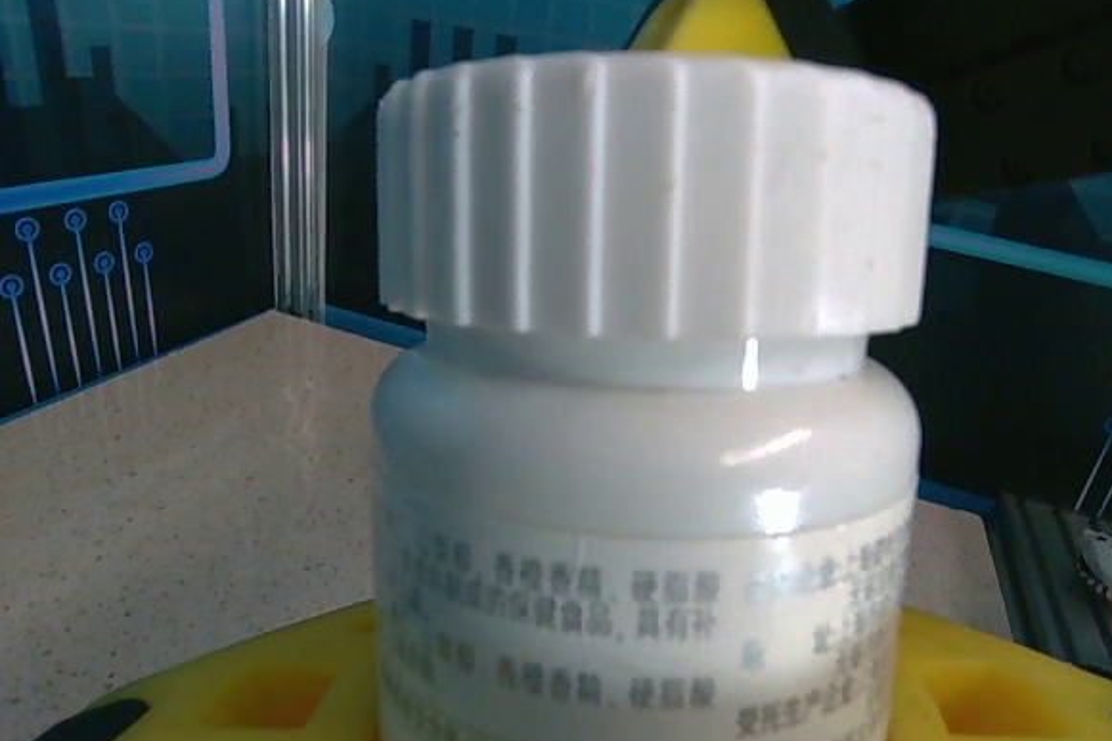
Prompt: Is the width of the ribbed white cap at (577, 194) greater than 0.84 centimeters? Return a boolean.
Response: True

Prompt: The ribbed white cap at (577, 194) stays where it is. Does the white plastic bottle need to move up or down in the image to get there?
Response: Up.

